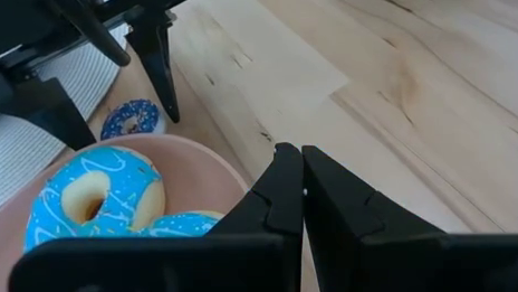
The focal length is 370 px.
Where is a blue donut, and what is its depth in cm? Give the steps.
Pixel: (102, 198)
Endpoints: (34, 203), (162, 186)
Size in pixels = √((162 - 34)² + (203 - 186)²) = 129 px
True size ≈ 7.7 cm
Depth = focal length · true size / size in pixels = 370 · 7.7 / 129 = 22.1 cm
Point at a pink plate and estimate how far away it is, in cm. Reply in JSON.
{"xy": [203, 184], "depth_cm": 21.8}
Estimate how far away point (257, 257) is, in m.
0.036
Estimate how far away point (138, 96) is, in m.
0.302
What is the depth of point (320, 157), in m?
0.096
